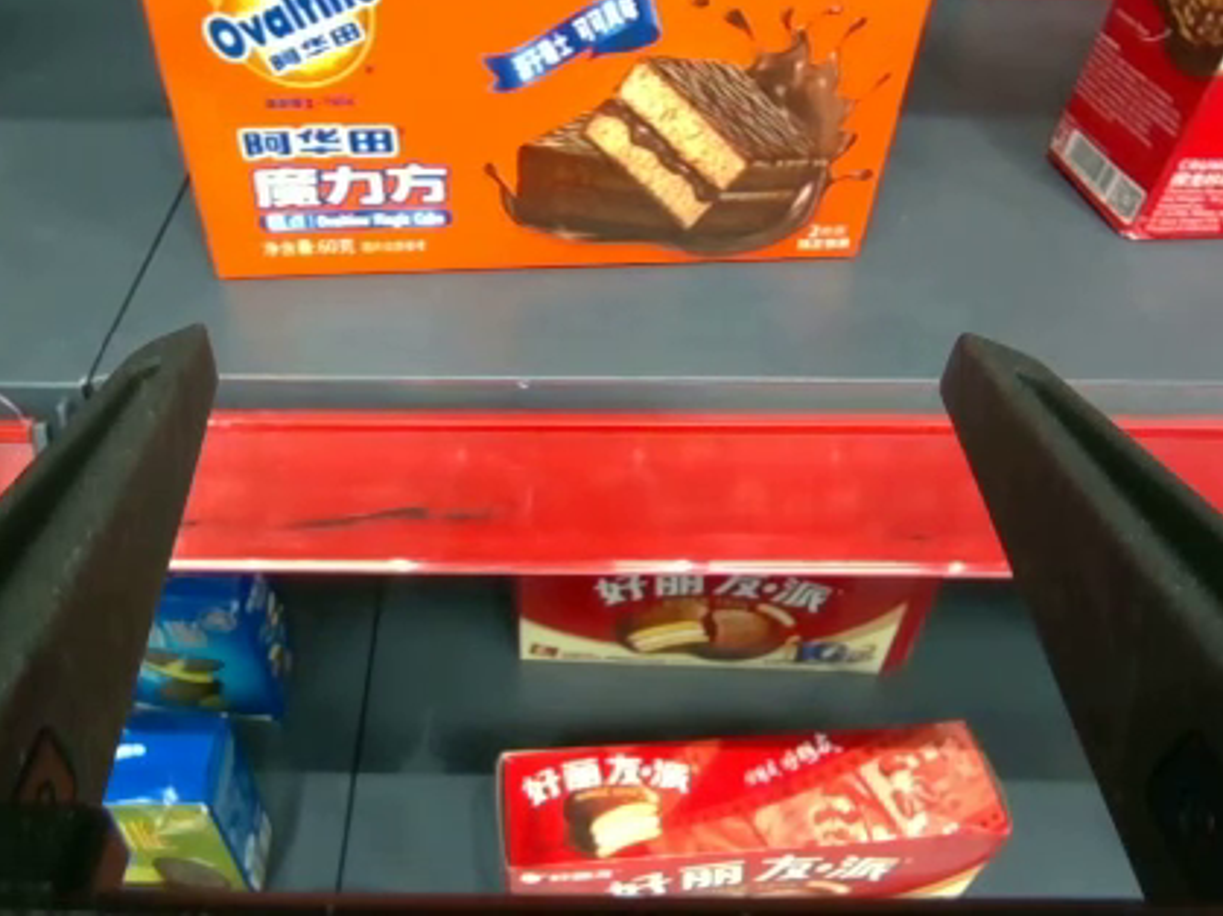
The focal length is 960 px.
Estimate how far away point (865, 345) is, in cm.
23.7
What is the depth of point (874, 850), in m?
0.45
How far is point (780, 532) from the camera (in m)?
0.24
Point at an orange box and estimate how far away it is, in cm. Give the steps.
Position in the image: (558, 65)
Endpoints: (161, 71), (909, 71)
Span in the image = 909 - 161 = 748 px
Real span: about 17.6 cm
Distance = focal length * real span / span in the image = 960 * 17.6 / 748 = 22.6 cm
